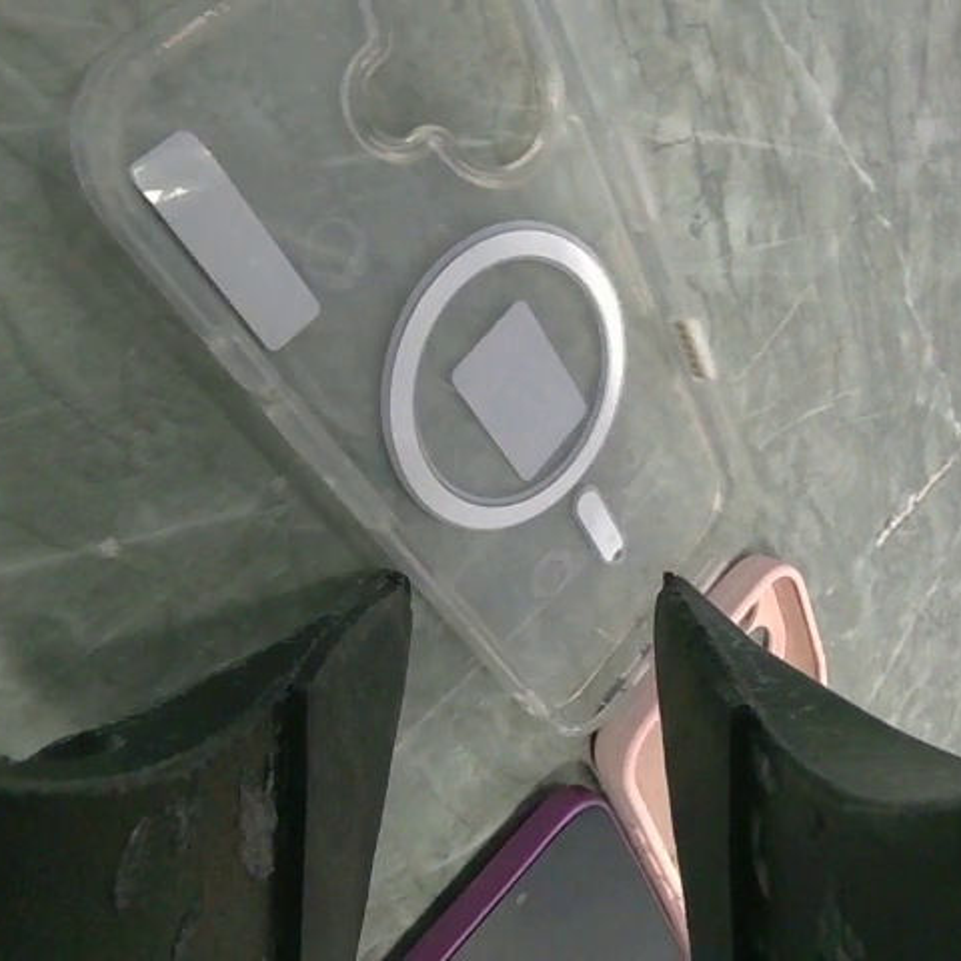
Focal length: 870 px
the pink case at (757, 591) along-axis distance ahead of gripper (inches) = 1.5
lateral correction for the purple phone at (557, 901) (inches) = right: 0.2
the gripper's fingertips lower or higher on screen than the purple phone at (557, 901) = higher
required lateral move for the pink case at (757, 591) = right
